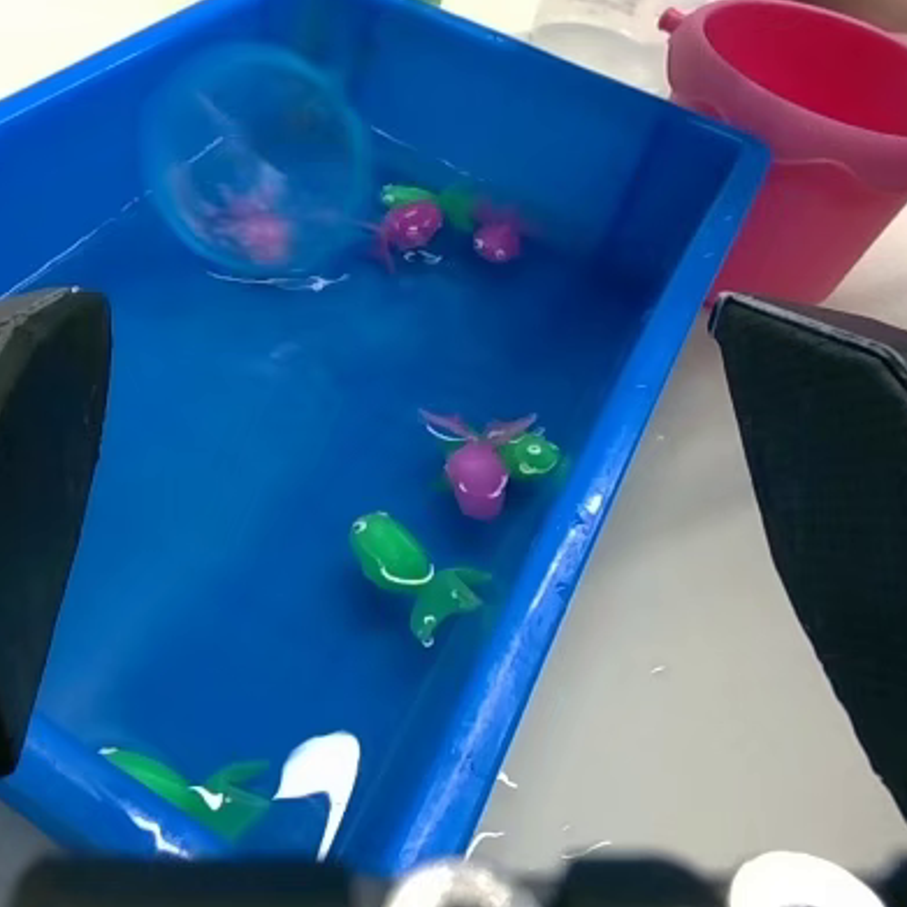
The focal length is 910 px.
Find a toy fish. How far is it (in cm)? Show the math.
Pixel: (393, 557)
Opposite edges: (376, 513), (458, 614)
Size in the image = sqrt((458 - 376)^2 + (614 - 513)^2) = 130 px
Actual size: about 3.3 cm
Depth = focal length * actual size / size in the image = 910 * 3.3 / 130 = 23.1 cm
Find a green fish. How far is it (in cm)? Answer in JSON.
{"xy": [216, 806], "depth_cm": 18.6}
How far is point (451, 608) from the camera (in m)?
0.225
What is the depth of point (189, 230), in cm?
31.2
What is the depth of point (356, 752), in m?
0.203
